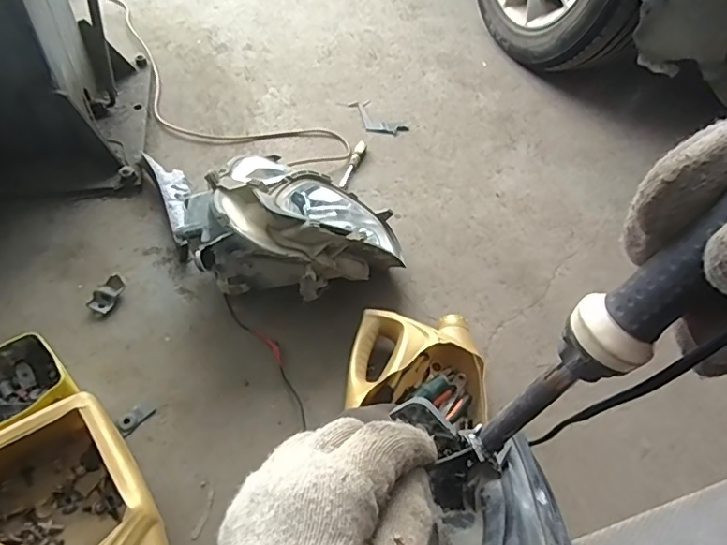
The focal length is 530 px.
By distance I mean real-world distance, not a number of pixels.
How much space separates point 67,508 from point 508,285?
2.612 feet

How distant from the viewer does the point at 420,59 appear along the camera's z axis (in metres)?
1.530

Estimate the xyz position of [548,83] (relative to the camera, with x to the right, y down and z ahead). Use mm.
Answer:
(515, -525, 1472)

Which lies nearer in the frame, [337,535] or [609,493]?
[337,535]

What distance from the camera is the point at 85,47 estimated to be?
48.22 inches

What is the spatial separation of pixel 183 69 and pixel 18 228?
2.041ft

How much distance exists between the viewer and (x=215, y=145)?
3.948ft

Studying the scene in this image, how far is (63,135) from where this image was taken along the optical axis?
1049mm

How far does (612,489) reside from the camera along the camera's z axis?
2.597 ft

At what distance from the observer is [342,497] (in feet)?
0.659

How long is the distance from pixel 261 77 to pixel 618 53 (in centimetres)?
89.2

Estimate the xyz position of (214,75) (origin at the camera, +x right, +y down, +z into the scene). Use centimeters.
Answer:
(-39.7, -52.4, 140.6)

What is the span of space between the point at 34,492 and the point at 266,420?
0.321 metres

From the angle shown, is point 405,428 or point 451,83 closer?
point 405,428

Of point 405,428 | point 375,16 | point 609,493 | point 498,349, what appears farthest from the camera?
point 375,16

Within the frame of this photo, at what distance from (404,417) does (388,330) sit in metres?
0.578

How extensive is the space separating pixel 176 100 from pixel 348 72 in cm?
46.1

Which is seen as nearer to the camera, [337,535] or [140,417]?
[337,535]

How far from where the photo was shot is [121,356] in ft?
2.851

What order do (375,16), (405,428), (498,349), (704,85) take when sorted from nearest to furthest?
1. (405,428)
2. (498,349)
3. (704,85)
4. (375,16)

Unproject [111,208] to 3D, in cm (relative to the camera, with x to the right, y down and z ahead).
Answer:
(-50.7, -12.9, 106.5)

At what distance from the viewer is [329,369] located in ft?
2.869

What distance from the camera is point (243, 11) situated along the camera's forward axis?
5.368 ft
